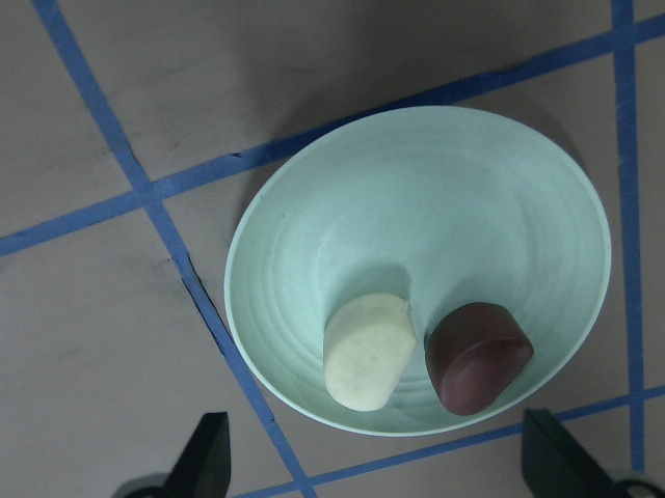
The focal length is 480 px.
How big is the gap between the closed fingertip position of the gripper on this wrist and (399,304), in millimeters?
104

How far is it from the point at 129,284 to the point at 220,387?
0.088m

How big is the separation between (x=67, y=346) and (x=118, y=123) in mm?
141

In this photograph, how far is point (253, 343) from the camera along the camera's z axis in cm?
26.3

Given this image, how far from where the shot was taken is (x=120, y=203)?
0.798 ft

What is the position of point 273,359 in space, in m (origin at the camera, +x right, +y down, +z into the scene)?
(-0.036, 0.064, 0.275)

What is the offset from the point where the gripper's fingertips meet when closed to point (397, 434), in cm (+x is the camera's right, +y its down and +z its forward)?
(2.5, 5.5, 13.1)

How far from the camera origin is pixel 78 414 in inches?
12.09

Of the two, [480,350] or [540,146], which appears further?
[480,350]

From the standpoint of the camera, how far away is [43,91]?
8.55 inches

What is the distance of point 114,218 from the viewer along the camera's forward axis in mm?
247

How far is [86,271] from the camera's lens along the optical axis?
26.0 cm

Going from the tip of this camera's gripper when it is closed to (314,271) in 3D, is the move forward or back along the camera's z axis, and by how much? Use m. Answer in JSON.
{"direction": "forward", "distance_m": 0.103}

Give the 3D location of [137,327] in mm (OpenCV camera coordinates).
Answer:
(-116, 46, 278)

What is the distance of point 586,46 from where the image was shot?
218 millimetres

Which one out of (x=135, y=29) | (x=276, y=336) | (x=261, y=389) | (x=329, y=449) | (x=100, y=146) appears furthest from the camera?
(x=329, y=449)

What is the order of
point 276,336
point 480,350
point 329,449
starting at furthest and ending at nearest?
point 329,449
point 276,336
point 480,350

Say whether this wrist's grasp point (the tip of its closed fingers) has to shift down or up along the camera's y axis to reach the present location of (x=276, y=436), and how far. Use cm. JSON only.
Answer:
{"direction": "down", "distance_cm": 6.9}

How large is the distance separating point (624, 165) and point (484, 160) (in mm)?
75

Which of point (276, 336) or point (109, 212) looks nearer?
point (109, 212)

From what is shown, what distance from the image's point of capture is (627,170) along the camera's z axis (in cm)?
24.8

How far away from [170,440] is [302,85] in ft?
0.810

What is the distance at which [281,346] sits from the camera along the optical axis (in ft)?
0.914

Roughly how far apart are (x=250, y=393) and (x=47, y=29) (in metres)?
0.223

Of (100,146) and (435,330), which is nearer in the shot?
(100,146)

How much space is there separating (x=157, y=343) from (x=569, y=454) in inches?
9.21

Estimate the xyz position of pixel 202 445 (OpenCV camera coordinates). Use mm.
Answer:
(-35, 51, 124)
